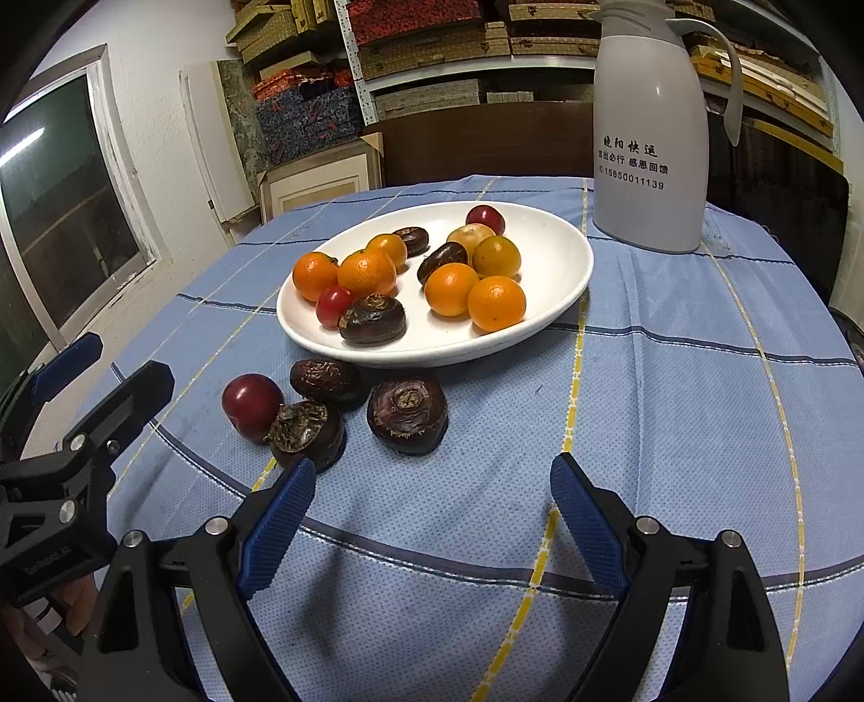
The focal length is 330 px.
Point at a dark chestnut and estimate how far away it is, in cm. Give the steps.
Pixel: (406, 410)
Endpoints: (366, 415), (447, 415)
Apparent span = 447 − 366 = 81 px
Physical span ≈ 4.1 cm
Depth = focal length × physical span / apparent span = 330 × 4.1 / 81 = 16.7 cm
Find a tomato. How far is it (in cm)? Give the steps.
Pixel: (337, 298)
Endpoints: (321, 323), (343, 287)
Apparent span = √((343 − 321)² + (323 − 287)²) = 42 px
Physical span ≈ 3.1 cm
Depth = focal length × physical span / apparent span = 330 × 3.1 / 42 = 24.4 cm
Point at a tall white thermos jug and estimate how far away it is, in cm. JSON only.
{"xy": [670, 133], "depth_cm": 18.9}
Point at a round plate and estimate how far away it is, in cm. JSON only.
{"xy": [556, 252], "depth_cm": 25.7}
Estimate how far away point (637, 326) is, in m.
0.199
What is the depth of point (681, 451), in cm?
13.2
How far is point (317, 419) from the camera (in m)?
0.167
